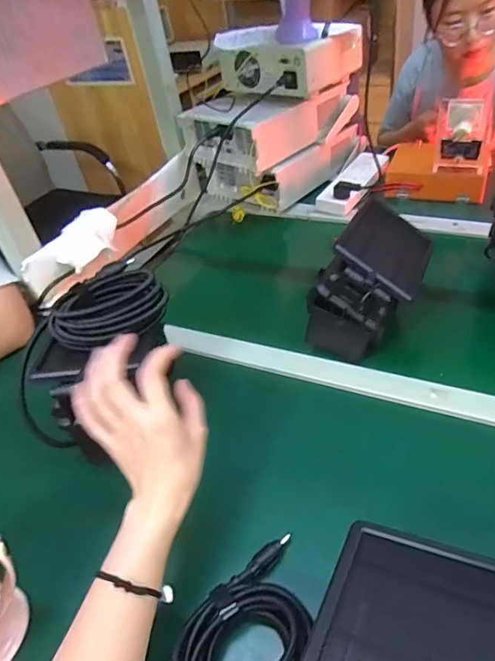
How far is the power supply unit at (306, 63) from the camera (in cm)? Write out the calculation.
Edge pixels: (210, 53), (362, 45)
True size ≈ 32.5 cm
Size in pixels = √((362 − 210)² + (53 − 45)²) = 152 px
Focal length ≈ 470 px
Distance from the camera = focal length × true size / size in pixels = 470 × 32.5 / 152 = 100.5 cm
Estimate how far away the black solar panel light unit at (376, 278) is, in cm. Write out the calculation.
Edge pixels: (408, 221), (316, 351)
True size ≈ 22.2 cm
Size in pixels = √((408 − 316)² + (351 − 221)²) = 159 px
Distance from the camera = focal length × true size / size in pixels = 470 × 22.2 / 159 = 65.6 cm
